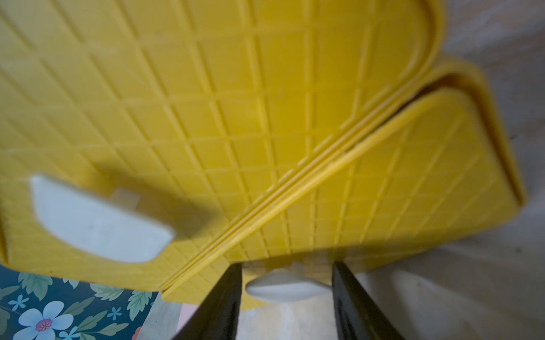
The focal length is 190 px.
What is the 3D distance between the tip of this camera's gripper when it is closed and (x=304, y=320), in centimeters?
5.0

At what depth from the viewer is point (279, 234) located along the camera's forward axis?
7.3 cm

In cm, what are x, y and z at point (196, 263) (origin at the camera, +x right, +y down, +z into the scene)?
(-4.1, 4.5, 9.3)

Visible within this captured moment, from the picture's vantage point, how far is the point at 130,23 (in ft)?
0.11

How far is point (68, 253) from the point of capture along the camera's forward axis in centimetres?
8.5

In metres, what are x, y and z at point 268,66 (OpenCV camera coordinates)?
(-0.002, -0.018, 0.037)

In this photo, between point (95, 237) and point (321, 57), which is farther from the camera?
point (95, 237)

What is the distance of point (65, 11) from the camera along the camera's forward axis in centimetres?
3.3

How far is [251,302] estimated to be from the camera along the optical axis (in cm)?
14.0

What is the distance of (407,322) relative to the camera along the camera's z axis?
0.08m

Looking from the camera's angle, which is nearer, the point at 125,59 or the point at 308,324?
the point at 125,59

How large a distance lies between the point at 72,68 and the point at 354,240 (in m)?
0.09

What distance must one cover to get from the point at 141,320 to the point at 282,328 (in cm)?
63.8

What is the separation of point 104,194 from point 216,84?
0.05 meters

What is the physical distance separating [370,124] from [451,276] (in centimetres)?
7.9

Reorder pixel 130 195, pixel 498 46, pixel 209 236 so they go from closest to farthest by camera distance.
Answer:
pixel 130 195 → pixel 209 236 → pixel 498 46

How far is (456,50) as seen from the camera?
0.410ft

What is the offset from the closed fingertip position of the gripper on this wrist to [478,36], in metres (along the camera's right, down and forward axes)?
(0.121, -0.125, 0.023)

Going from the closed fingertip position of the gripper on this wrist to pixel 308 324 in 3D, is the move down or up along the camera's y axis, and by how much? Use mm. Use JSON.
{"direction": "down", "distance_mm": 41}

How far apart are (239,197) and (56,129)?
4.7 cm

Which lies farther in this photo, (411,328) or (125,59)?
(411,328)

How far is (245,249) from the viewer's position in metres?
0.08

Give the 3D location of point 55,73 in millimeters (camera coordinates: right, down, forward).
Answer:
(-46, -17, 38)

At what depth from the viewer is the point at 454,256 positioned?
8.0cm

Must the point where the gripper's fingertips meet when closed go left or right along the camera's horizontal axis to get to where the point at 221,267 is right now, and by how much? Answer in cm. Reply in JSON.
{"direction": "left", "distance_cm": 3.0}

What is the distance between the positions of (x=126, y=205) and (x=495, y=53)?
18.4 centimetres

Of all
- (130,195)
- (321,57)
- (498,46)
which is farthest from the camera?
(498,46)
